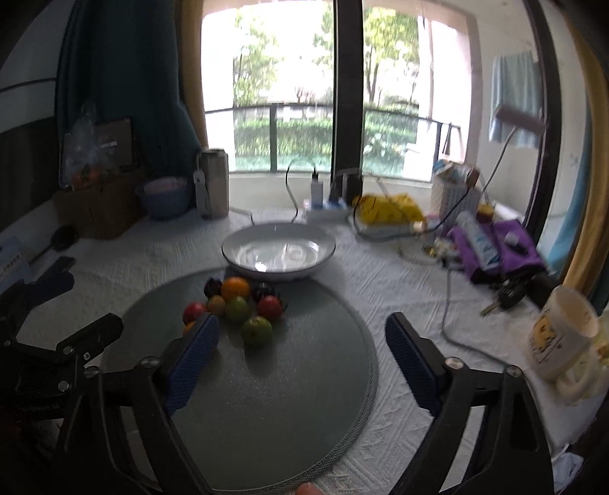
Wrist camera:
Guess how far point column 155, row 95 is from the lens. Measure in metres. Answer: 0.413
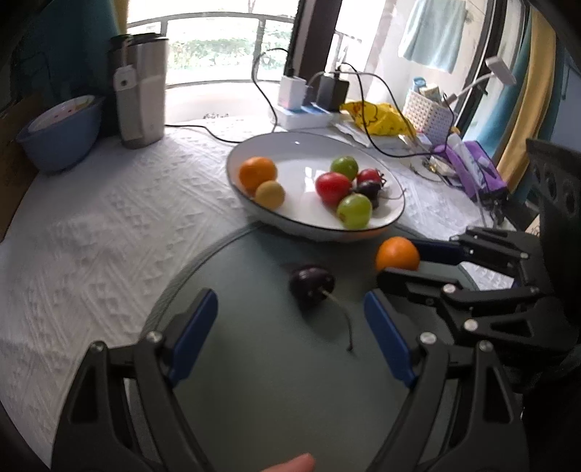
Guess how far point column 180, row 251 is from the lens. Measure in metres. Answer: 0.153
